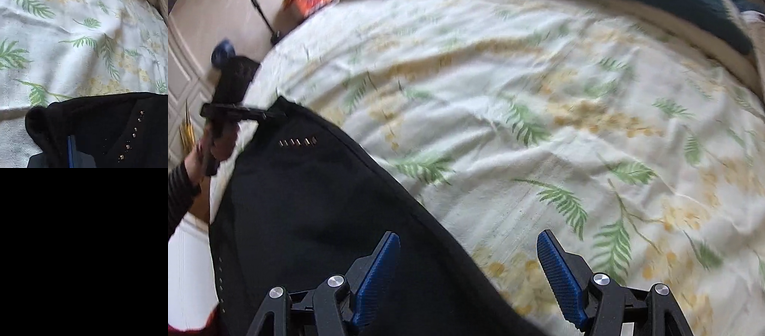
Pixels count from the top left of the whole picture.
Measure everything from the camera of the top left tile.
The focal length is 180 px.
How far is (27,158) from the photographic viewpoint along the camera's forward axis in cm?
10.2

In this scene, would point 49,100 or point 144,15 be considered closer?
point 49,100

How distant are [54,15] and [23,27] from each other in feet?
0.178

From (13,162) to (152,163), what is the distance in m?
0.154

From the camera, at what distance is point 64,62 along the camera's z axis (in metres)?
0.163

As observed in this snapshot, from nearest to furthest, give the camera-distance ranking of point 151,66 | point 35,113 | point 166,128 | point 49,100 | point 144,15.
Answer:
point 35,113 → point 49,100 → point 166,128 → point 151,66 → point 144,15

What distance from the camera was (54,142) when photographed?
0.099 metres

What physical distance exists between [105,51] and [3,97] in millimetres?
154

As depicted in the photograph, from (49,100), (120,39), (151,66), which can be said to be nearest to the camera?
(49,100)

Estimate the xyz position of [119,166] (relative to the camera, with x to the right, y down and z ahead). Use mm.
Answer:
(34, 73, 144)

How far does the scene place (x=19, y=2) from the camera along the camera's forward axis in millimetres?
161

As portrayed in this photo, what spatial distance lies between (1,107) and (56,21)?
0.124m

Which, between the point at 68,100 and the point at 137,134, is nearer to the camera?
the point at 68,100

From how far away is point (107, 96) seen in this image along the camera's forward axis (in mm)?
180

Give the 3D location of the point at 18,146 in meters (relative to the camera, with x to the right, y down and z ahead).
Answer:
(-0.041, 0.040, 0.102)

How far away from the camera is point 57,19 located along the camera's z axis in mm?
192

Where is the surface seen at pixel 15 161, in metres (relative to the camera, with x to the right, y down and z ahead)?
(-0.041, 0.048, 0.096)

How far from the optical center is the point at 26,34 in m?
0.148

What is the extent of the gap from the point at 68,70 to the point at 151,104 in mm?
139

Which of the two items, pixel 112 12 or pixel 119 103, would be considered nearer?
pixel 119 103

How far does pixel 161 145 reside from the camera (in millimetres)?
206

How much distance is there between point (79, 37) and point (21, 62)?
8.7 cm

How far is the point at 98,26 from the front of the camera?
24.0 cm
